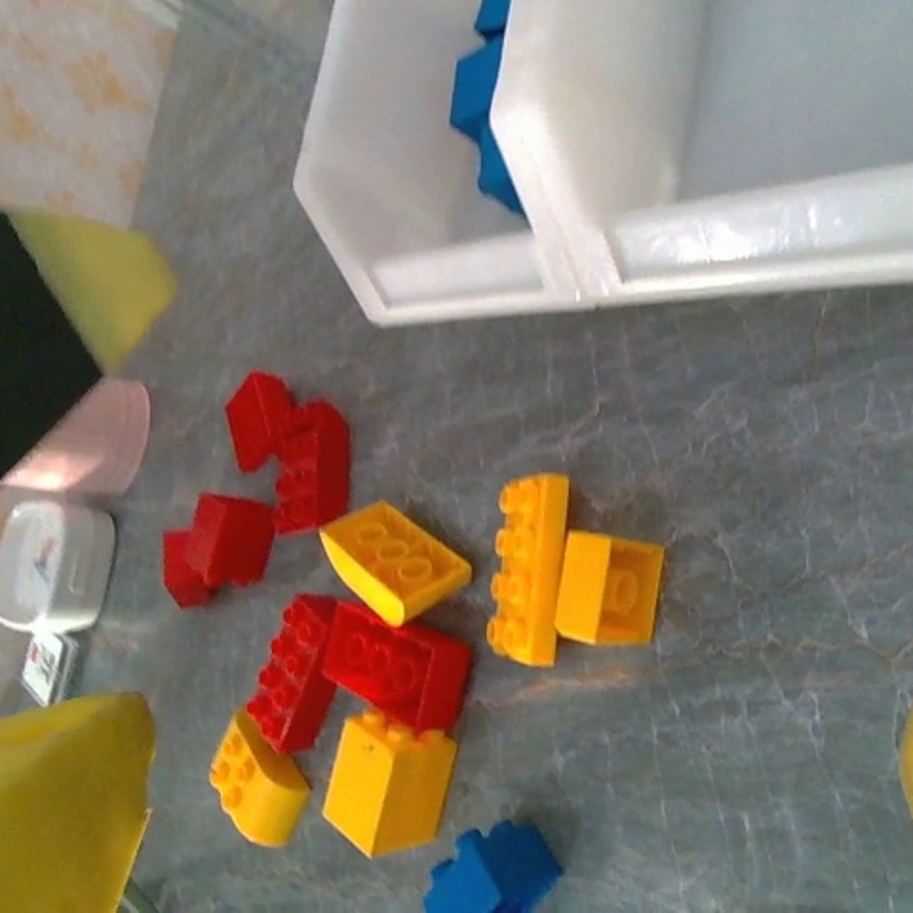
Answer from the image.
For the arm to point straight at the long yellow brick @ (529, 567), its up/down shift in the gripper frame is 7.5 centimetres down.
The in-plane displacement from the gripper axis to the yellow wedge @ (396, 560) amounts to 5.2 centimetres left and 9.4 centimetres down.
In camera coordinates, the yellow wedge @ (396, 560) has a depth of 29.2 centimetres.
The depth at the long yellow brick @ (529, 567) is 25.4 centimetres.
